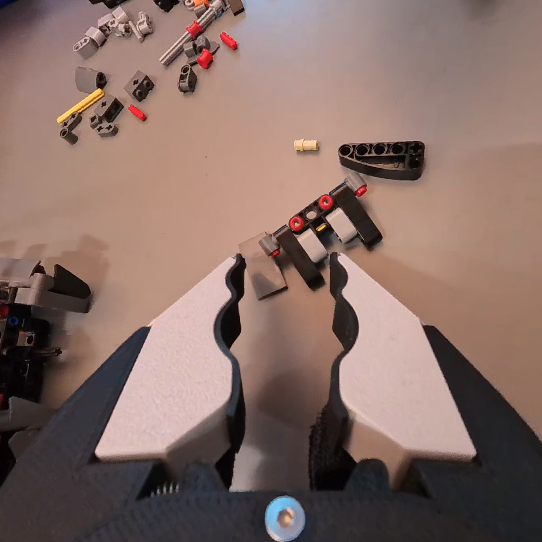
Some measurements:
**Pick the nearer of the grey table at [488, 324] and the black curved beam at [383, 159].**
the grey table

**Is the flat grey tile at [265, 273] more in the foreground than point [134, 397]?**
no

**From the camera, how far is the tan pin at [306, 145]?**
approximately 17.3 cm

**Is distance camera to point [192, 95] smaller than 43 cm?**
yes

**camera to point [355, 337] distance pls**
approximately 9.1 cm

